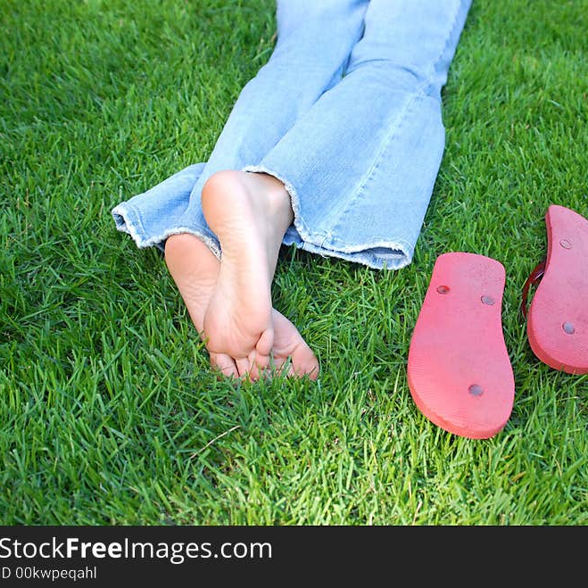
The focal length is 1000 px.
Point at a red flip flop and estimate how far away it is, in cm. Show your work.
Position in the image: (463, 349)
Edge pixels: (461, 252), (463, 436)
Apparent size = √((463 − 461)² + (436 − 252)²) = 184 px
Physical size ≈ 21.5 cm
Distance = focal length × physical size / apparent size = 1000 × 21.5 / 184 = 116.8 cm
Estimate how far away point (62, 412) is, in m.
1.119
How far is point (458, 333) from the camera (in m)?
1.198
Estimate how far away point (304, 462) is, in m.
1.102
